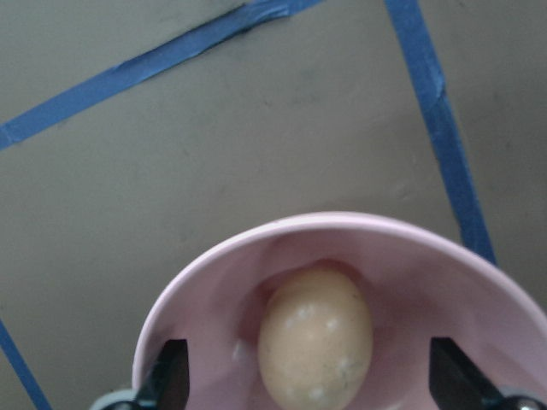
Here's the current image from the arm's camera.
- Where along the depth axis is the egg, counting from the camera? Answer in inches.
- 5.4 inches.
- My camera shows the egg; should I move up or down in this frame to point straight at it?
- Up.
